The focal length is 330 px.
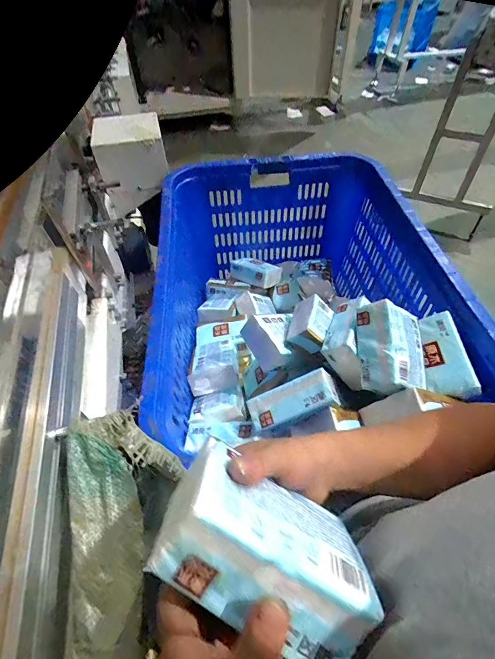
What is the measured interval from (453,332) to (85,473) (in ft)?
1.592

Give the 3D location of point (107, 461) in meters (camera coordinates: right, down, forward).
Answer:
(-0.129, 0.122, 0.306)

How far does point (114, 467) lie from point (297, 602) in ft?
0.642

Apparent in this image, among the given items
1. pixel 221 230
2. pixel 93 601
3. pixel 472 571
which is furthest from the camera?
pixel 221 230

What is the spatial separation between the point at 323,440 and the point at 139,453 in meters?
0.186

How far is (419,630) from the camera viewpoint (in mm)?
165

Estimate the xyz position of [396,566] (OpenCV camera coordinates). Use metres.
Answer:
(0.091, 0.144, 0.202)

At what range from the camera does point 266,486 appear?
22.1 cm

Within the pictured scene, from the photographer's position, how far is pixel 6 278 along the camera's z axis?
531 millimetres

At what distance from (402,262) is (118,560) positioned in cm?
64.3

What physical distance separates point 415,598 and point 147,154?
0.852 metres

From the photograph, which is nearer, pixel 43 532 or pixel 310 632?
pixel 310 632

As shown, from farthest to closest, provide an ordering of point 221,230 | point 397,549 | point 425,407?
point 221,230 > point 425,407 > point 397,549

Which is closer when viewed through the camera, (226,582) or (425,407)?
(226,582)

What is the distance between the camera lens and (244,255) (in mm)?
971

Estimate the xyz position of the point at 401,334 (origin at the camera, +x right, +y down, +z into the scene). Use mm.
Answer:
(200, 7, 431)

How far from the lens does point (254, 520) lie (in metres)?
0.187

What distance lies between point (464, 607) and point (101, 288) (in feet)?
1.967

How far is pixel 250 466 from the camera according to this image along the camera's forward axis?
0.214 m

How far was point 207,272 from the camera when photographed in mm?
925

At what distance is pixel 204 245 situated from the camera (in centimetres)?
89.8

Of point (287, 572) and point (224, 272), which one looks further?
point (224, 272)

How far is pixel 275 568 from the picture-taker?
0.176 m
